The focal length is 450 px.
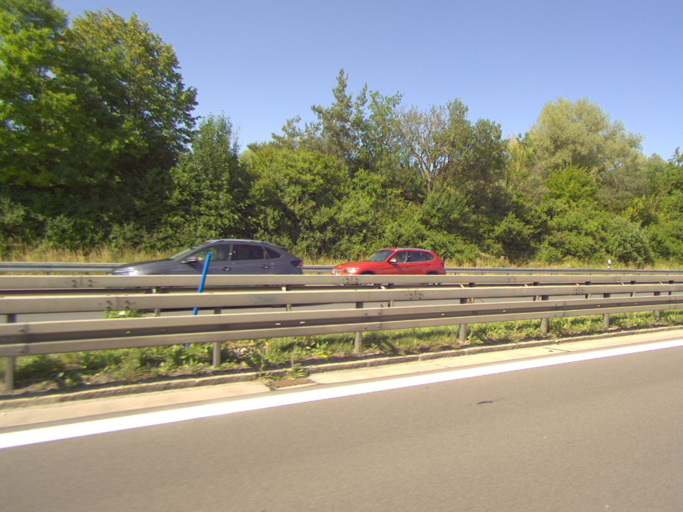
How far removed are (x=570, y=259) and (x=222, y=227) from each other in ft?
88.6

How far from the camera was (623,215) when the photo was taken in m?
39.8

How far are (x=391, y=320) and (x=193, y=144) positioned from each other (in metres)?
25.8

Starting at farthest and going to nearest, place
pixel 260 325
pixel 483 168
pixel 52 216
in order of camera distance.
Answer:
pixel 483 168
pixel 52 216
pixel 260 325

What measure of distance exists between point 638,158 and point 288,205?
41.8 metres

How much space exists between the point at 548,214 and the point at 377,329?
112ft

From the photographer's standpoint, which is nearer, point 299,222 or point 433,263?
point 433,263

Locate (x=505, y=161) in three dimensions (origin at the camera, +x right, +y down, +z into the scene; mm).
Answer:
(14492, -7958, 38939)

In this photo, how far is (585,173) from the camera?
44.4 m

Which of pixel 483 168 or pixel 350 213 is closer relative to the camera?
pixel 350 213

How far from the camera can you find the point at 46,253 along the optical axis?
19033 mm

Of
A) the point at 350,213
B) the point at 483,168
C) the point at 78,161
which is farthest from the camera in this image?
the point at 483,168

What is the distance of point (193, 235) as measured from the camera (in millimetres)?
22682

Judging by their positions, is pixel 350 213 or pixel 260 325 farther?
pixel 350 213

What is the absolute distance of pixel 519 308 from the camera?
25.2ft

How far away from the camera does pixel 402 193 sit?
3404 centimetres

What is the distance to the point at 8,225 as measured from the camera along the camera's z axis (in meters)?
20.1

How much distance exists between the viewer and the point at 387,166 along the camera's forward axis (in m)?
31.2

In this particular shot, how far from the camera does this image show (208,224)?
2381 cm

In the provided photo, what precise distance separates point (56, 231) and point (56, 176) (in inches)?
102

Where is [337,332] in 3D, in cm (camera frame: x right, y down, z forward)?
(-4, 110, 680)

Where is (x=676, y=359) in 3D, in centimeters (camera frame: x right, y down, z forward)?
(503, 150, 642)

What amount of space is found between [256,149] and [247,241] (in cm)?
721
